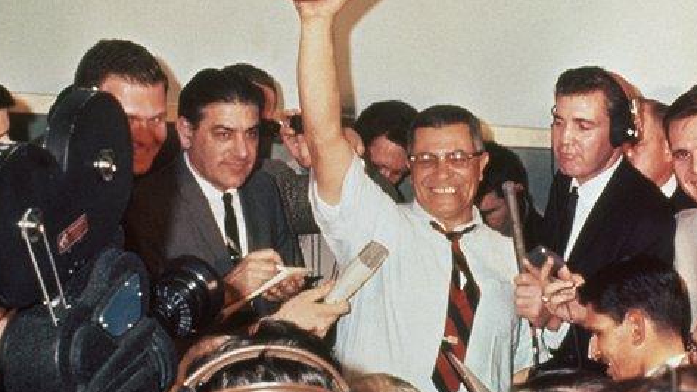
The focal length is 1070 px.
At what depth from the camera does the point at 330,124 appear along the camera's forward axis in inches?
124

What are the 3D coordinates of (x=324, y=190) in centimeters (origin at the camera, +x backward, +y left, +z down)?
(-325, 7, -2)

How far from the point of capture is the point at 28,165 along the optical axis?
54.9 inches

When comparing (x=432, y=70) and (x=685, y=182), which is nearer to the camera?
(x=685, y=182)

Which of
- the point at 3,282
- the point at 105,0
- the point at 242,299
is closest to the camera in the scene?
the point at 3,282

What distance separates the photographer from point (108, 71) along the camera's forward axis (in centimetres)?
335

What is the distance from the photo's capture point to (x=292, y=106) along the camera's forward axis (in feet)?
15.5

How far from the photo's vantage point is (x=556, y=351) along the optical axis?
11.2 ft

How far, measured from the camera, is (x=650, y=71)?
198 inches

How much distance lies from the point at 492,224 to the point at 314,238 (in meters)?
0.72

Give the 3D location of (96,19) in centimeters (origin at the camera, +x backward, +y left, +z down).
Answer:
(-464, 109, -76)

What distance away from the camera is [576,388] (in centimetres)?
203

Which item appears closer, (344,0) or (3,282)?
(3,282)

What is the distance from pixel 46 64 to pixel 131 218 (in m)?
1.62

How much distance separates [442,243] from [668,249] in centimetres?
75

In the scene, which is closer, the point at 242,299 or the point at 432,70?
the point at 242,299

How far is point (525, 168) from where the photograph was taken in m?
4.87

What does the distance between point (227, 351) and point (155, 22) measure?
3.33 metres

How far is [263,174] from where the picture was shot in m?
3.67

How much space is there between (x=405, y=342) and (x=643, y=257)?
750 mm

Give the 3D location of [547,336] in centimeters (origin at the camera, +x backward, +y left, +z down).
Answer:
(-344, -64, 46)

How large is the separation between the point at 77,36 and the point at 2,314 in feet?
8.40

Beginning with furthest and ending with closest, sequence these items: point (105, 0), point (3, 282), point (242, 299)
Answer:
point (105, 0) → point (242, 299) → point (3, 282)
